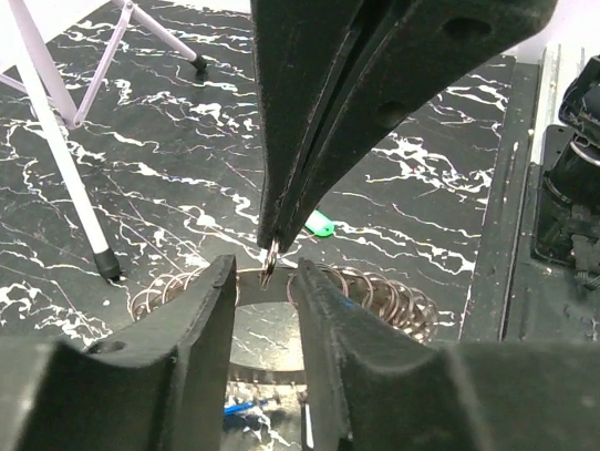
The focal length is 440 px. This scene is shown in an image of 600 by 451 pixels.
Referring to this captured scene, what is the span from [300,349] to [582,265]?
0.258m

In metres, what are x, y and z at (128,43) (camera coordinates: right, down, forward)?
(-0.274, -0.291, 0.667)

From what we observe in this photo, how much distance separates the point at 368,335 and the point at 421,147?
45.1cm

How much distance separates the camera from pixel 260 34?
0.087 m

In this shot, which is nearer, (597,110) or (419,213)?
(597,110)

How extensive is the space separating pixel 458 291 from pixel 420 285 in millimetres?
33

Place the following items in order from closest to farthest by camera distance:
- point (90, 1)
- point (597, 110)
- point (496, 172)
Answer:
point (597, 110), point (496, 172), point (90, 1)

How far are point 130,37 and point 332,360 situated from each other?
74.9cm

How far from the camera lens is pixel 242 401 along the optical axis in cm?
33.0

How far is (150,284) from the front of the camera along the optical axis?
0.391 meters

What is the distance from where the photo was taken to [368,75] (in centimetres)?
9.2

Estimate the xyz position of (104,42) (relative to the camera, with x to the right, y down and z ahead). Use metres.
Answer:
(-0.317, -0.297, 0.673)

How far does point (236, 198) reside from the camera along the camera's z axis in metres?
0.455

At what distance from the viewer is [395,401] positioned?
0.047 meters

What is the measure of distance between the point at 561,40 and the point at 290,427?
0.628 meters

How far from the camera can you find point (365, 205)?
44.8cm

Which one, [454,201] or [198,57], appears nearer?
[454,201]

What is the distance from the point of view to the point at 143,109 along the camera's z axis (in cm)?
55.8

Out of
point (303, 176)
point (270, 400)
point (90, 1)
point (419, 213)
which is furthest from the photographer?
point (90, 1)

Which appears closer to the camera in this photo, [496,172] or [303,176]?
[303,176]

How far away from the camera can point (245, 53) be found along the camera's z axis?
63.9cm

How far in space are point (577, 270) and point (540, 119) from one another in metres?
0.223

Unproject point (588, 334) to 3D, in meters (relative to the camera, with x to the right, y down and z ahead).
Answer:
(0.231, 0.087, 0.362)
